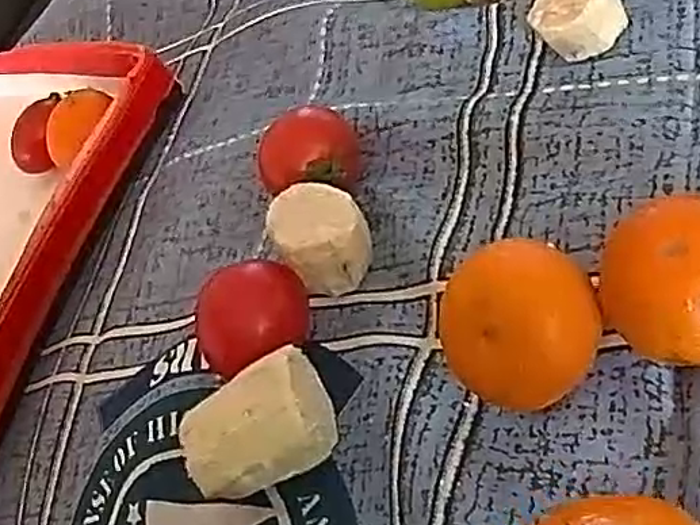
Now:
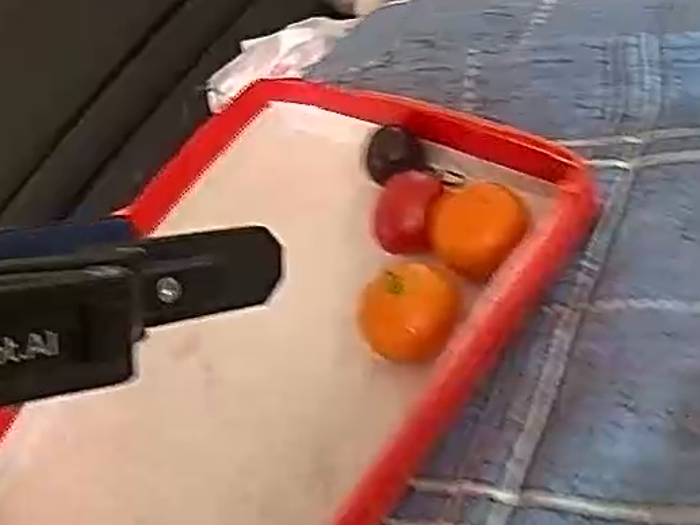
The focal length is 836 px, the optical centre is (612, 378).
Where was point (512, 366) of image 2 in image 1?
[107, 233]
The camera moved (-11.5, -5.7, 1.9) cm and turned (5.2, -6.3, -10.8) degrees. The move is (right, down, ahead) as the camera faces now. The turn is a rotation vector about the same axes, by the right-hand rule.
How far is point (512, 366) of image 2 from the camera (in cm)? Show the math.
Same point in image 1: (107, 233)
Lens distortion: too large to triangulate
Depth by eye ≈ 27.7 cm
